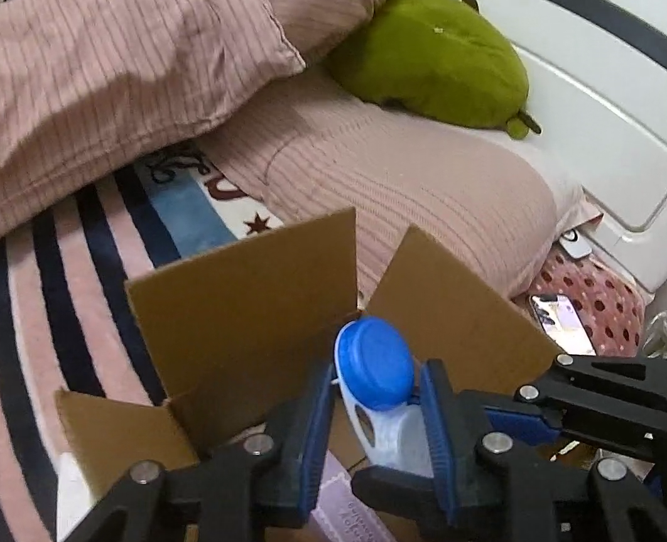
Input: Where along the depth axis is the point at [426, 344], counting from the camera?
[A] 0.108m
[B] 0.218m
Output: B
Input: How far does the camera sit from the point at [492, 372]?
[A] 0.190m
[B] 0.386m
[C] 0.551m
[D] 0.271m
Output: A
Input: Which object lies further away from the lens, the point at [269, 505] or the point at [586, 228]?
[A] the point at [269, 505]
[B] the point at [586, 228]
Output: B
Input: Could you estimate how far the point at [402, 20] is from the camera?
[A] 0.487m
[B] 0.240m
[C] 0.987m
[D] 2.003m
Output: A
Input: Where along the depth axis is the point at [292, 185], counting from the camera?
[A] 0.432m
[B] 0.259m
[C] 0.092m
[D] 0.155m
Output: A
